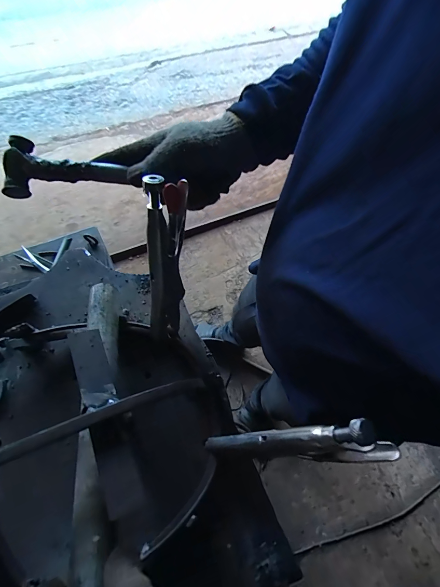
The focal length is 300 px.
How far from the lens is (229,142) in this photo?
308 millimetres

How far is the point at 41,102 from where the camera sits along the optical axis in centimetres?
203.3

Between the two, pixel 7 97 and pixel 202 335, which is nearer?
pixel 202 335

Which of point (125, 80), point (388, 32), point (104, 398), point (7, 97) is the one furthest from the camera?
point (125, 80)

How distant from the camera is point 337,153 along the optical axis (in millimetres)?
225

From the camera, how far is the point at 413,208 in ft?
0.596

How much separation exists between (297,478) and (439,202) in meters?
1.097

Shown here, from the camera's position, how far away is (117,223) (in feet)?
4.885

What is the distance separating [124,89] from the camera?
2.227 m

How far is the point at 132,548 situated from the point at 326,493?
95.5 cm

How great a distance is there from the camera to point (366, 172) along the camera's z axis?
8.16 inches

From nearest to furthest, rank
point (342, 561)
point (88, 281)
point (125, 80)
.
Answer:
1. point (88, 281)
2. point (342, 561)
3. point (125, 80)

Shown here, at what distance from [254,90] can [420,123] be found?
20.6 cm

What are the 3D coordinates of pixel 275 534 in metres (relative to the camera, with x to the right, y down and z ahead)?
(0.051, 0.223, 0.280)

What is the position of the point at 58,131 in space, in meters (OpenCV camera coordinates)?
(-1.038, -1.041, 1.938)

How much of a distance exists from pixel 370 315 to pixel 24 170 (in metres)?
0.348

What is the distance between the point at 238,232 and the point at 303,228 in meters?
1.207

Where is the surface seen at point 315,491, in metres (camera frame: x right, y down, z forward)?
(0.318, 0.662, 1.009)

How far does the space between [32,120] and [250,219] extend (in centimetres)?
159.5

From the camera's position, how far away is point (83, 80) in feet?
7.388

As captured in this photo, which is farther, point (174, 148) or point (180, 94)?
point (180, 94)

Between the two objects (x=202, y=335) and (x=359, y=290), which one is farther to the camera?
(x=202, y=335)

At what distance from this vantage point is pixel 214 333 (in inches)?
44.50
